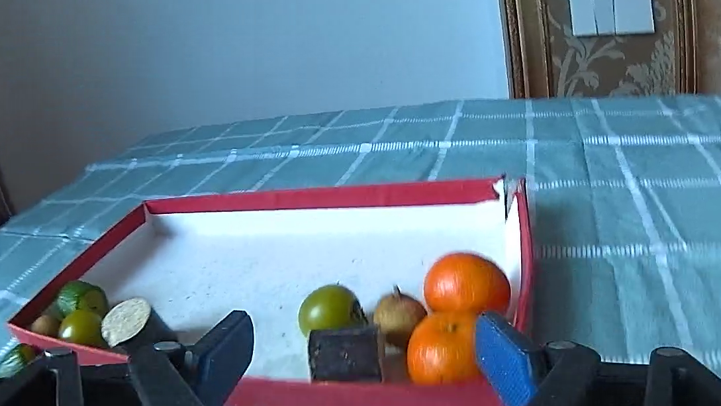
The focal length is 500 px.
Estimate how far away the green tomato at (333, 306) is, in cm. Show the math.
Real size ~ 3.2 cm
Edge pixels: (297, 316), (357, 301)
Apparent size = sqrt((357 - 297)**2 + (316 - 301)**2) = 62 px
Distance = focal length * real size / apparent size = 500 * 3.2 / 62 = 25.8 cm
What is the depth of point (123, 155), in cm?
74.1
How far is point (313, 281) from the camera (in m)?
0.323
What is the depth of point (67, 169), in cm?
102.3
